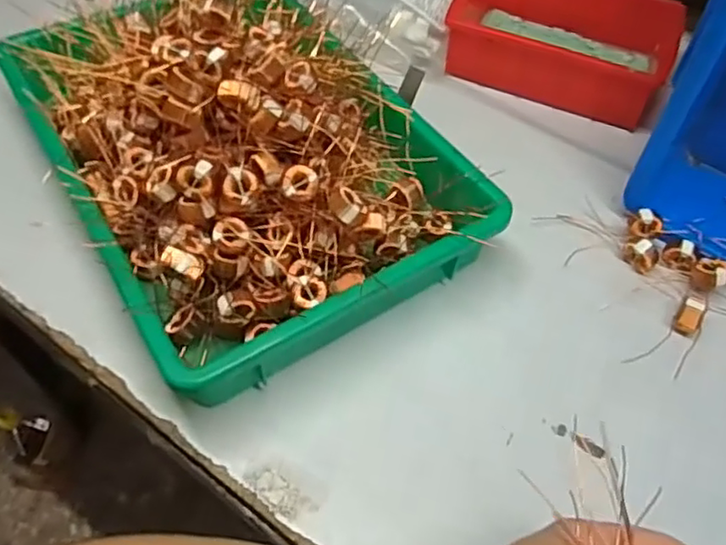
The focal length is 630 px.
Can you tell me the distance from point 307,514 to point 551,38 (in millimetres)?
502

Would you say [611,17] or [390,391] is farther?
[611,17]

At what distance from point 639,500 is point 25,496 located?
103.0 centimetres

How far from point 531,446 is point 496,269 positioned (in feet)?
0.442

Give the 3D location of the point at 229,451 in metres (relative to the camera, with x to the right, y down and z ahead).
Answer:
(-0.080, 0.107, 0.384)

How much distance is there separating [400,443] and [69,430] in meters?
0.883

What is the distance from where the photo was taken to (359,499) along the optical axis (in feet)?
1.207

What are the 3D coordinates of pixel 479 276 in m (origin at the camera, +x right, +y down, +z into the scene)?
(0.086, 0.003, 0.460)

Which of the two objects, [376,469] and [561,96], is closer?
[376,469]

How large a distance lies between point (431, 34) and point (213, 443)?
1.438ft

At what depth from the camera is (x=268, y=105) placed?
16.04 inches

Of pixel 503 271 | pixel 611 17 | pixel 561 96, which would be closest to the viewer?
pixel 503 271

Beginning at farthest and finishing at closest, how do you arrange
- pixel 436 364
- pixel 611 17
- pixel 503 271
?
1. pixel 611 17
2. pixel 503 271
3. pixel 436 364

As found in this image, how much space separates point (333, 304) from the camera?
37.2cm

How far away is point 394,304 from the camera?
44.4 centimetres

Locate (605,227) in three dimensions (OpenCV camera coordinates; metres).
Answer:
(0.190, -0.035, 0.482)

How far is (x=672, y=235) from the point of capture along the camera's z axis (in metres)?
0.459

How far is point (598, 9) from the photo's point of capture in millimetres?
612

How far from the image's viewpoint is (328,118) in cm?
45.3

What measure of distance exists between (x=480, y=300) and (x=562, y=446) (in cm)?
11.5

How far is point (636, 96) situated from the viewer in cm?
52.1

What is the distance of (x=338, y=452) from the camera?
0.383m

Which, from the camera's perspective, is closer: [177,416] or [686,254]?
[177,416]
